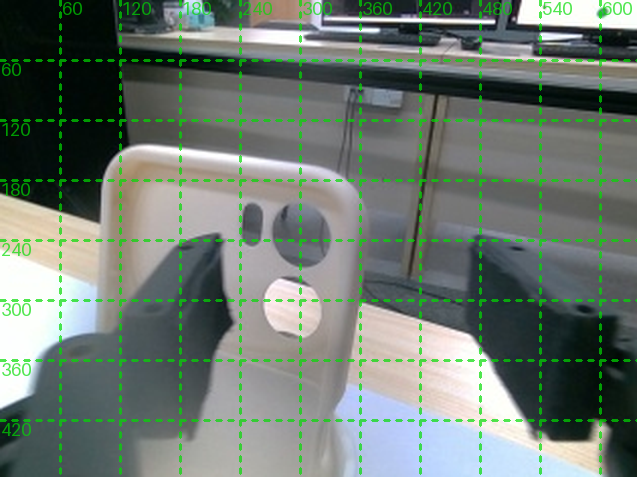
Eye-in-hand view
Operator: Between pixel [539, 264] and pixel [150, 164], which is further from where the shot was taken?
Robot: pixel [150, 164]
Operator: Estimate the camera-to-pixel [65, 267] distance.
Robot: ~39 centimeters
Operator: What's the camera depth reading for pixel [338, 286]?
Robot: ~12 centimeters
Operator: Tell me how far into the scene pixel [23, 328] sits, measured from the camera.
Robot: ~29 centimeters
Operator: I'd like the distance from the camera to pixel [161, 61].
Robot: ~109 centimeters
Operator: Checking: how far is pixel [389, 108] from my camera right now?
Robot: ~127 centimeters
